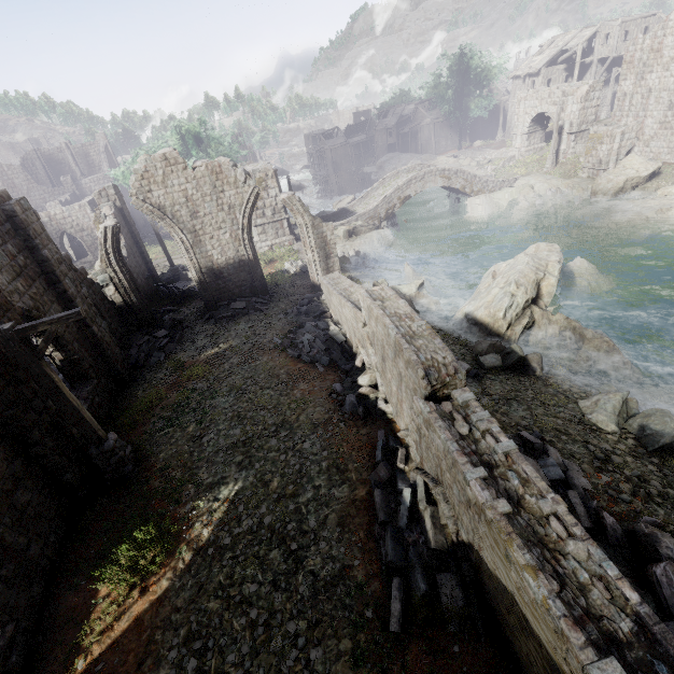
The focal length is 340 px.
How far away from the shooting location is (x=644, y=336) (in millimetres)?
14824

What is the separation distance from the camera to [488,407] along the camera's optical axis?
940 cm

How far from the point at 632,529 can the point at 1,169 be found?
64.9 metres

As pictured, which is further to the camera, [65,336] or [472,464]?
[65,336]

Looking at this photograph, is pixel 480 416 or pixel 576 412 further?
pixel 576 412

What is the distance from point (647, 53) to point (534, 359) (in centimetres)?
3101

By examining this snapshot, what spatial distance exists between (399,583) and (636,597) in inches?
131

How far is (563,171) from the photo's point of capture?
32656 millimetres

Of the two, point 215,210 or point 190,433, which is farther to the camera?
point 215,210

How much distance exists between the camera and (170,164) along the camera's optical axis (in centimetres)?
1469

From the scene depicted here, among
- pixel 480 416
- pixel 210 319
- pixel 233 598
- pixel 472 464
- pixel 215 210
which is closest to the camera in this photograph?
pixel 472 464

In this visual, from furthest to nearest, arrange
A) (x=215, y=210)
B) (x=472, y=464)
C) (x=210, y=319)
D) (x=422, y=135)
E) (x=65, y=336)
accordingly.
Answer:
(x=422, y=135), (x=210, y=319), (x=215, y=210), (x=65, y=336), (x=472, y=464)

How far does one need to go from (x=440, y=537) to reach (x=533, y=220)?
29.9 m

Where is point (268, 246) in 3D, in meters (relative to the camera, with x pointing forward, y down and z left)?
(28.01, -7.41, 5.55)

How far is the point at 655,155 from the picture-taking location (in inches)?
1080

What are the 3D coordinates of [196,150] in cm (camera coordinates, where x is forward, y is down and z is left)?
(5000, -2718, 2041)

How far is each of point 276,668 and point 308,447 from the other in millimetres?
4249

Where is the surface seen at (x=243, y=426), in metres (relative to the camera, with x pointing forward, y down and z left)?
(10.14, 2.64, 2.74)

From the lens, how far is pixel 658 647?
3105 millimetres

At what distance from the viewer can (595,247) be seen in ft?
74.1

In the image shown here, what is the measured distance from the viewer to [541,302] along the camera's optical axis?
15.0 meters

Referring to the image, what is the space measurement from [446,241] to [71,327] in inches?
1052

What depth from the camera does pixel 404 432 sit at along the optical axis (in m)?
7.97
